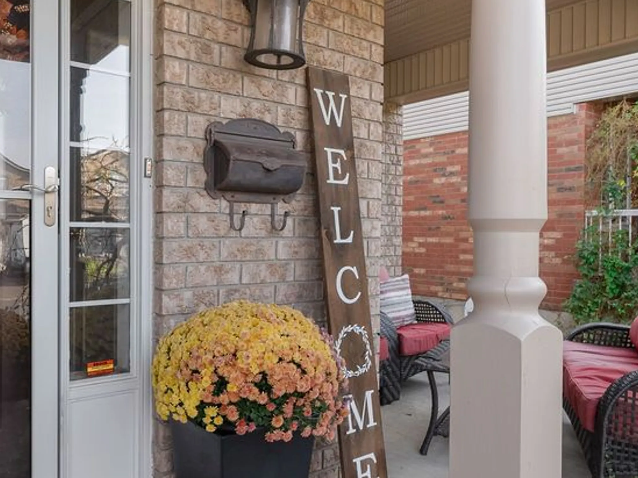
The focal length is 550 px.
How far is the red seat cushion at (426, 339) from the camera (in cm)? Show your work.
Endpoints: (398, 340), (449, 335)
Actual size ~ 37.9 cm
Size in pixels = sqrt((449 - 398)**2 + (340 - 335)**2) = 51 px
Distance = focal length * actual size / size in pixels = 550 * 37.9 / 51 = 408.7 cm
